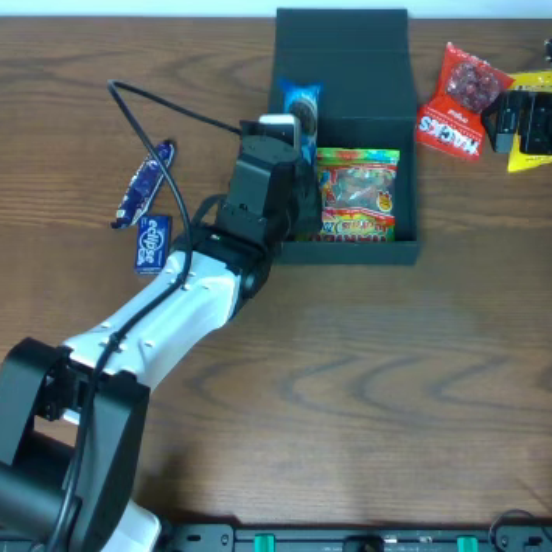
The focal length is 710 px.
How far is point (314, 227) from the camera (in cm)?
79.4
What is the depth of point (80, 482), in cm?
44.2
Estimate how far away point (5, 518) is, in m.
0.45
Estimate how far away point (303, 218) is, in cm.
79.2
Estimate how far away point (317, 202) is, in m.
0.78
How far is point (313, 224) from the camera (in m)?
0.79
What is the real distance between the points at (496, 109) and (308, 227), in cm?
25.4
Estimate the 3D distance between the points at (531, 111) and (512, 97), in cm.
2.5
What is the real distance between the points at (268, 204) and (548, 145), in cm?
32.1
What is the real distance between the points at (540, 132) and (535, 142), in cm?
1.1
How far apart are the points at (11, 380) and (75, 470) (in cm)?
7.0
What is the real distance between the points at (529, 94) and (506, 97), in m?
0.03
